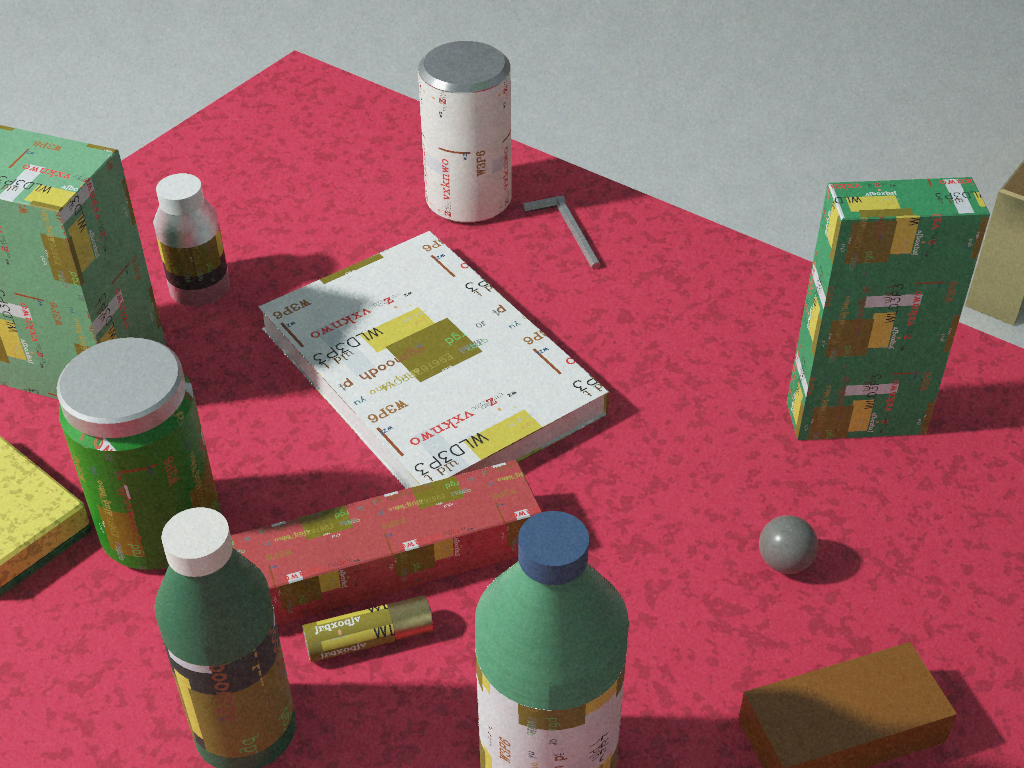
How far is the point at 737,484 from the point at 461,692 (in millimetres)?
225

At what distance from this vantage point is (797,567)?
798 millimetres

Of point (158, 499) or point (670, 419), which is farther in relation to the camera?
point (670, 419)

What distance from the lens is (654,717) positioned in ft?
2.452

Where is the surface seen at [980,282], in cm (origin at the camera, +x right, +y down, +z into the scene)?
(71.2, -15.4, 211.7)

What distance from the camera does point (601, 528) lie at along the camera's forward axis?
0.841 meters

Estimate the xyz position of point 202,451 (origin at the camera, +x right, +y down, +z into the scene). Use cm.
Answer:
(-17.6, 3.8, 79.3)

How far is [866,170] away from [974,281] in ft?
1.244

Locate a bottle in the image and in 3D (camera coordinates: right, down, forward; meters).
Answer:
(550,654), at (0.017, 0.117, 0.602)

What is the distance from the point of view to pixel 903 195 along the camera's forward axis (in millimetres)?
783

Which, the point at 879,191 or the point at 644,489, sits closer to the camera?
the point at 879,191

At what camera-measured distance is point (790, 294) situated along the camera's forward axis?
3.264 ft

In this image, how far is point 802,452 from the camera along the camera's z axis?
0.885 metres

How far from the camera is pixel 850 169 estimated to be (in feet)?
7.955

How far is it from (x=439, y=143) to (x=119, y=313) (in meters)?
0.266

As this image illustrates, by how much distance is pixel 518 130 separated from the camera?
2.516m

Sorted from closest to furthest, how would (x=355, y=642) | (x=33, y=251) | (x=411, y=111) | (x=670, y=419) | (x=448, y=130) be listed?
(x=355, y=642)
(x=33, y=251)
(x=670, y=419)
(x=448, y=130)
(x=411, y=111)

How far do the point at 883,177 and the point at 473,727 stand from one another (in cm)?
187.0
